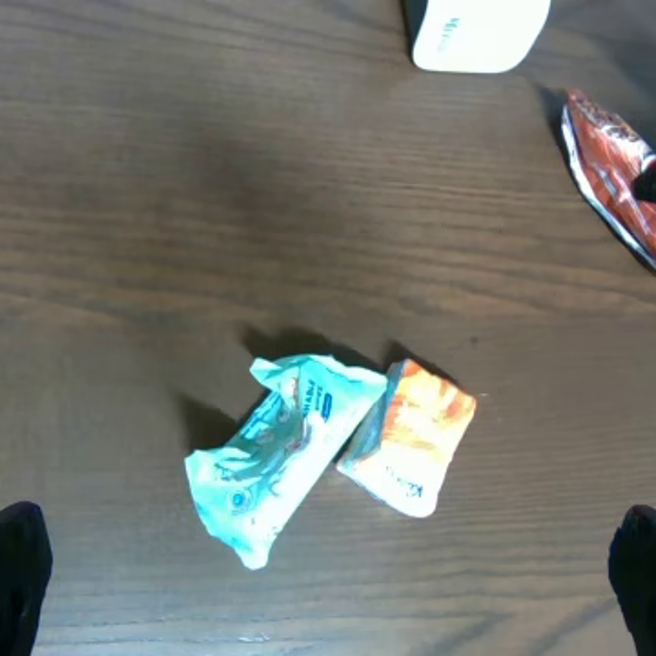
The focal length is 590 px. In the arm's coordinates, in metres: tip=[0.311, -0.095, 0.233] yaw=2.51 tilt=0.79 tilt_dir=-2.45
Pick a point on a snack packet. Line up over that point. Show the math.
Snack packet: pixel (252, 476)
Spot straight below the gripper: (225, 520)
Gap right in the image ≈ 0.012 m
Gap up in the image ≈ 0.021 m
Image right, in the arm's axes = (cos(yaw), sin(yaw)) = (cos(2.51), sin(2.51)) = (-0.807, 0.590)
Image up, in the arm's axes = (-sin(yaw), cos(yaw)) = (-0.590, -0.807)
Move = gap right × image right + gap up × image up = 0.012 × (-0.807, 0.590) + 0.021 × (-0.590, -0.807) = (-0.022, -0.010) m
New position = tip + move = (0.311, -0.095) + (-0.022, -0.010) = (0.289, -0.105) m
Distance to move = √((-0.022)² + (-0.010)²) = 0.024 m
Lined up already (within 0.02 m)? 0.024 ≥ 0.02, so no
